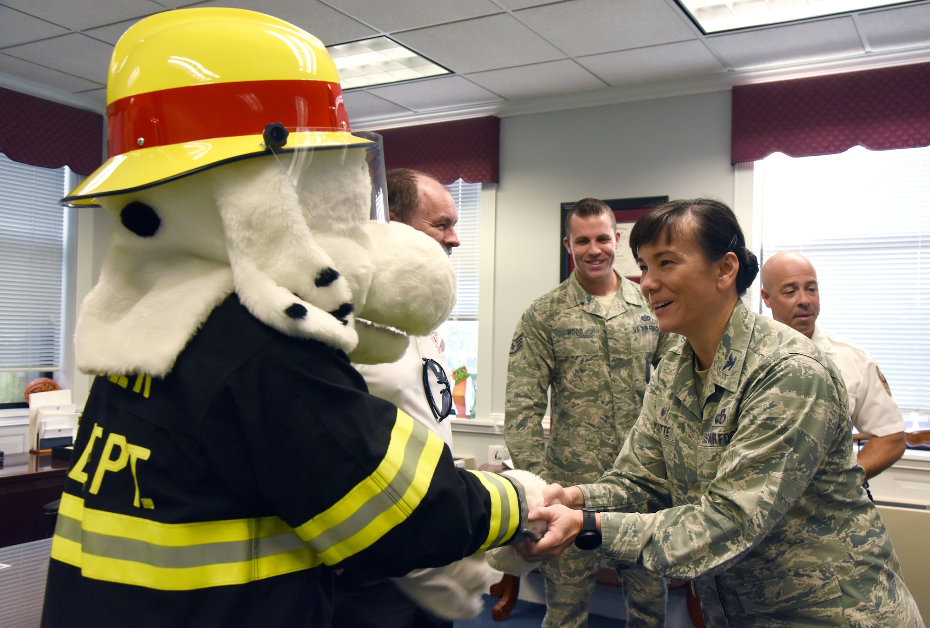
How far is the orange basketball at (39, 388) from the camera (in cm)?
471.5
